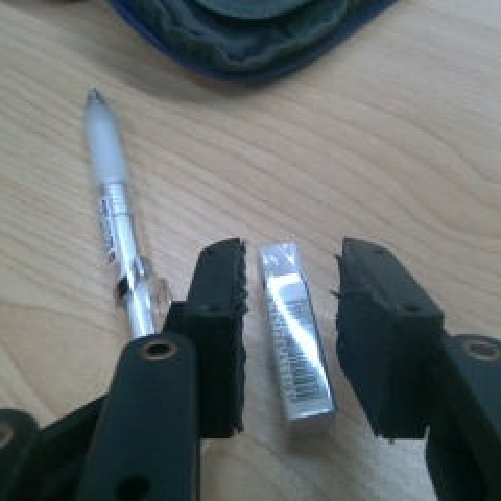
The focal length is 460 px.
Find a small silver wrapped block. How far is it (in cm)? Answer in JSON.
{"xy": [295, 335], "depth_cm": 10.1}
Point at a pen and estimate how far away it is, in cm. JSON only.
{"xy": [120, 230], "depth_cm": 13.0}
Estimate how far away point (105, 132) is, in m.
0.154
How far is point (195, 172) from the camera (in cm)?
15.5
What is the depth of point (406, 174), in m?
0.151
